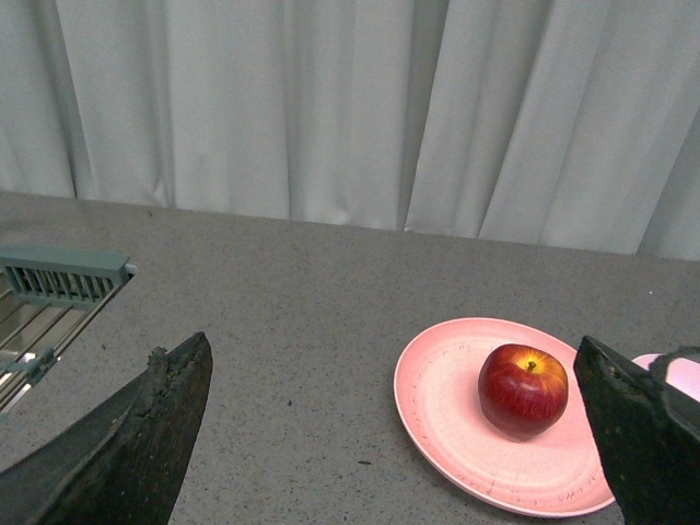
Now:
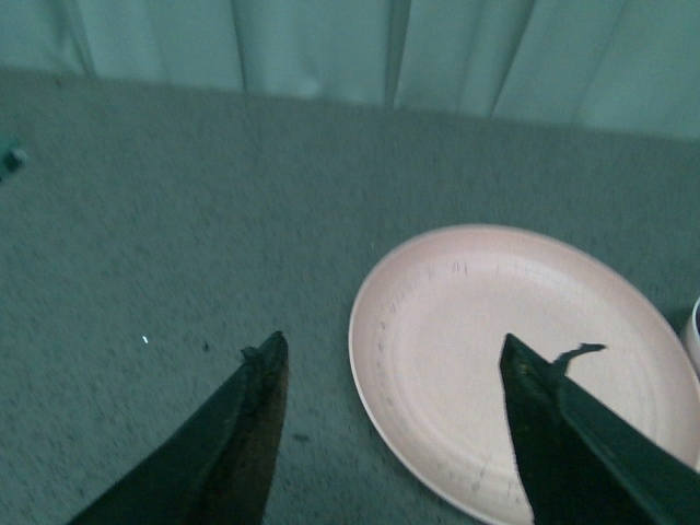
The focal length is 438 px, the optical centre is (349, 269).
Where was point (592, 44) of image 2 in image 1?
[545, 190]
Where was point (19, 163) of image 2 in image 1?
[132, 275]
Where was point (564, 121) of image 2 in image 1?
[533, 241]
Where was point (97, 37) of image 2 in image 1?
[184, 182]
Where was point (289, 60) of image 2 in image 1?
[326, 198]
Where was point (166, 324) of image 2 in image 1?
[259, 387]
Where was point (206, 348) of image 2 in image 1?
[290, 403]
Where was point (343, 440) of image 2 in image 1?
[394, 464]
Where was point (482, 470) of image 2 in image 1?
[493, 481]
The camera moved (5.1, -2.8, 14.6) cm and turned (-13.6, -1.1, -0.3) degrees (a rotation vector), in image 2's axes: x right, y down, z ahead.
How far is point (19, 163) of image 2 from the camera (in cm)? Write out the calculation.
Match in image 1: (132, 275)
Lens distortion: small
Without the rotation = (132, 275) rotated by (13.6, 1.1, 0.3) degrees = (137, 169)
Disparity in x = 137 - 19 = 118 px
Pixels from centre = 137 - 349 = -212 px
Depth = (focal length · move right - pixels from centre · move ahead) / disparity = (438 · 5.1 - (-212) · 14.6) / 118 = (2233.8 - (-3095.2)) / 118 = 5329 / 118 = 45.2 cm
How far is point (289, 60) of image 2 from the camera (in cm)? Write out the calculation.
Match in image 1: (326, 198)
Lens distortion: small
Without the rotation = (326, 198) rotated by (13.6, 1.1, 0.3) degrees = (334, 85)
Disparity in x = 334 - 289 = 45 px
Pixels from centre = 334 - 349 = -15 px
Depth = (focal length · move right - pixels from centre · move ahead) / disparity = (438 · 5.1 - (-15) · 14.6) / 45 = (2233.8 - (-219)) / 45 = 2452.8 / 45 = 54.5 cm
